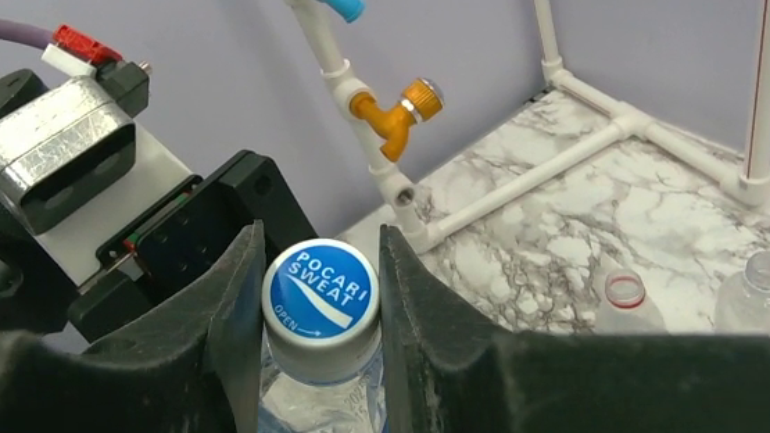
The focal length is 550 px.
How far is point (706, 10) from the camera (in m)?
0.630
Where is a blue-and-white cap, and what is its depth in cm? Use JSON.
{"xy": [321, 299], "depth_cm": 12.7}
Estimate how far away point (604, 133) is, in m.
0.789
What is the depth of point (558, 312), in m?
0.643
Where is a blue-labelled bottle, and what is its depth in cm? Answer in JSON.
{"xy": [323, 410], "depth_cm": 15.1}
